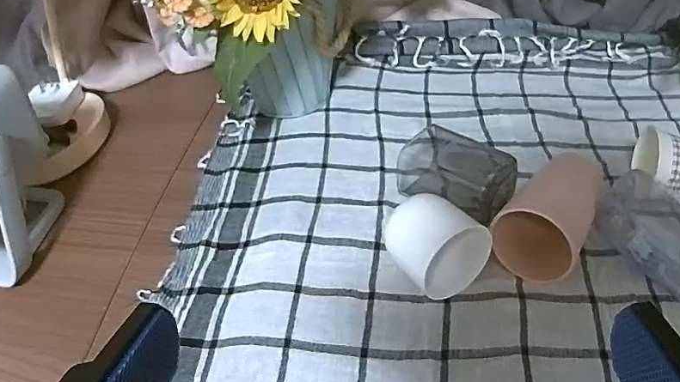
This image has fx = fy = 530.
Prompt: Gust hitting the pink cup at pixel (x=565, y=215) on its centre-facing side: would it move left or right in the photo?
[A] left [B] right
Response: B

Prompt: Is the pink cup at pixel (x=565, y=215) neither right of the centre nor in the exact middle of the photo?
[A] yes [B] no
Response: B

